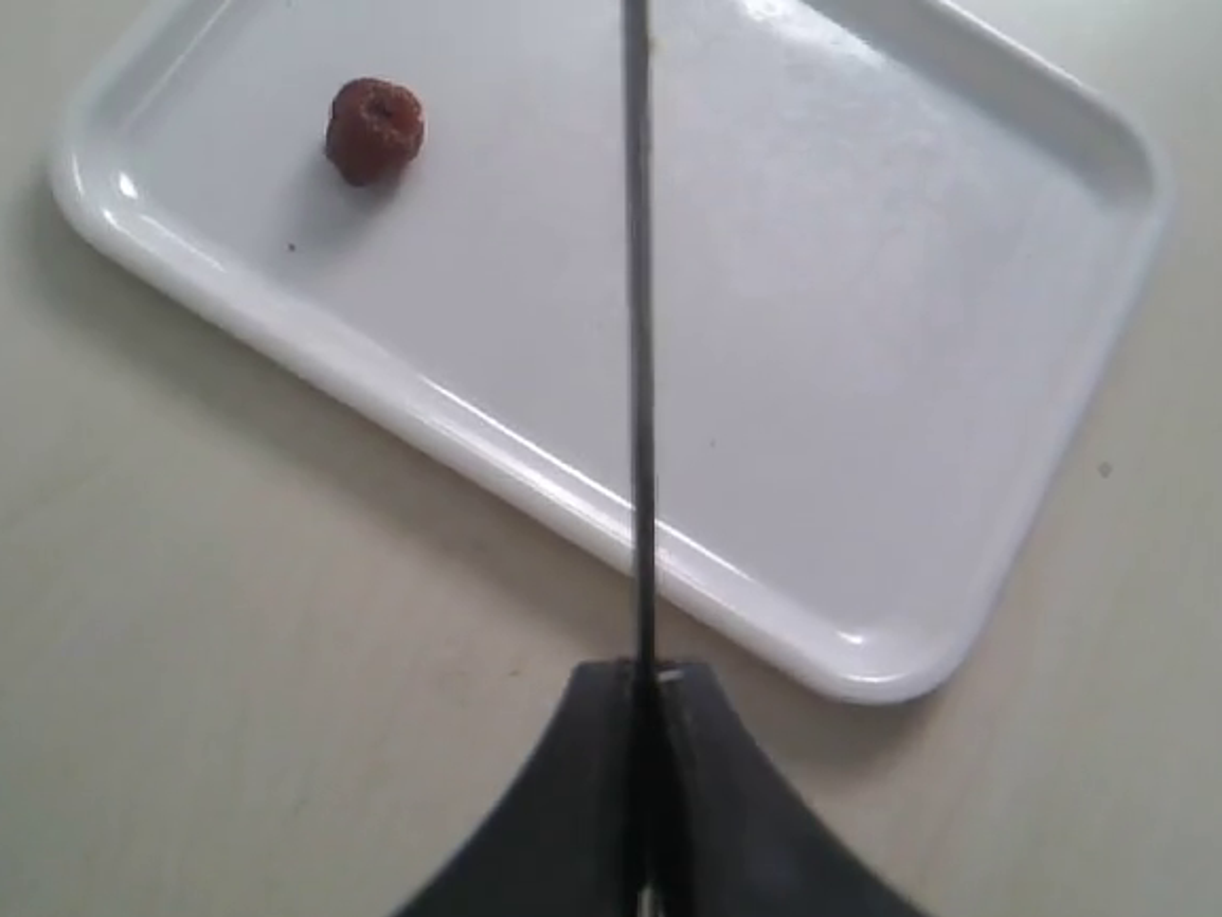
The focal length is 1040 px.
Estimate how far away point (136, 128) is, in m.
0.27
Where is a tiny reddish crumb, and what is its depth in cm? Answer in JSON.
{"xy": [375, 132], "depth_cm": 25.9}
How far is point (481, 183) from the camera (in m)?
0.28
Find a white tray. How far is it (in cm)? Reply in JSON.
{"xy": [907, 221], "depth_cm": 29.6}
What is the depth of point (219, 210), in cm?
26.7
